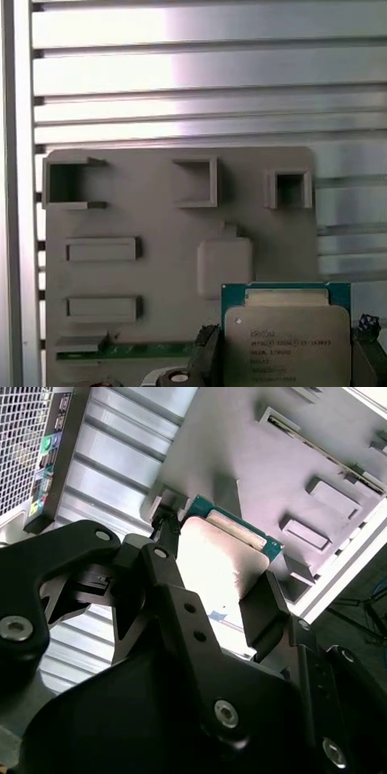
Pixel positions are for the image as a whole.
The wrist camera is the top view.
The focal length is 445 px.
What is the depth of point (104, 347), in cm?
34.1
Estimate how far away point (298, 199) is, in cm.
35.3
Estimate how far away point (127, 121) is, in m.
0.369
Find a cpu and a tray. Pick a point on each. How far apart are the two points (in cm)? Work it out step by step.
Cpu: pixel (285, 354), depth ≈ 14.7 cm
Tray: pixel (159, 220), depth ≈ 35.9 cm
Offset across the image ≈ 9.2 cm
Depth offset = 35.9 - 14.7 = 21.2 cm
Distance = √(offset across the image² + depth offset²) = √(9.2² + 21.2²) = 23.1 cm
